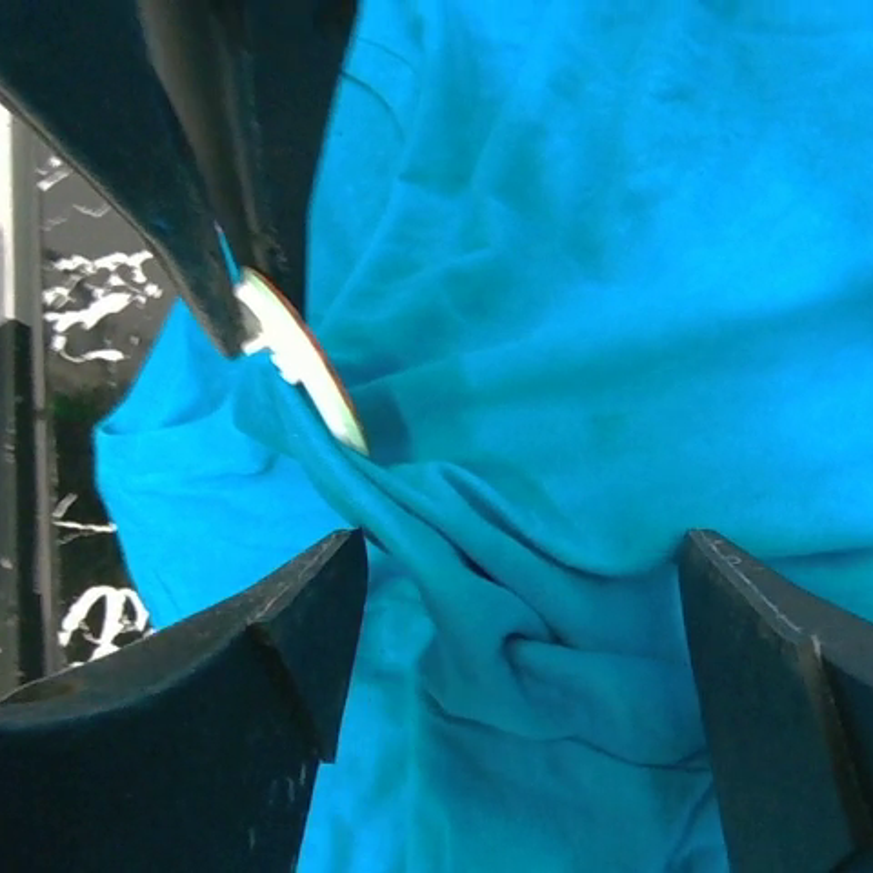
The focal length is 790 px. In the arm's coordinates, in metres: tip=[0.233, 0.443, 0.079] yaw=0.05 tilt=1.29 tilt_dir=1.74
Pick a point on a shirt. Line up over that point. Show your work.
Shirt: pixel (562, 621)
Going straight down, the gripper lands at: (517, 553)
Error right in the picture ≈ 0.006 m
Error up in the picture ≈ -0.012 m
Picture right, in the arm's axes = (cos(yaw), sin(yaw)) = (cos(0.05), sin(0.05)) = (0.999, 0.050)
Picture up, in the arm's axes = (-sin(yaw), cos(yaw)) = (-0.050, 0.999)
Move = error right × picture right + error up × picture up = 0.006 × (0.999, 0.050) + (-0.012) × (-0.050, 0.999) = (0.007, -0.012) m
New position = tip + move = (0.233, 0.443) + (0.007, -0.012) = (0.240, 0.431) m
Length of the move = √(0.007² + (-0.012)²) = 0.014 m
Already lined up (within 0.02 m)? 0.014 < 0.02, so yes
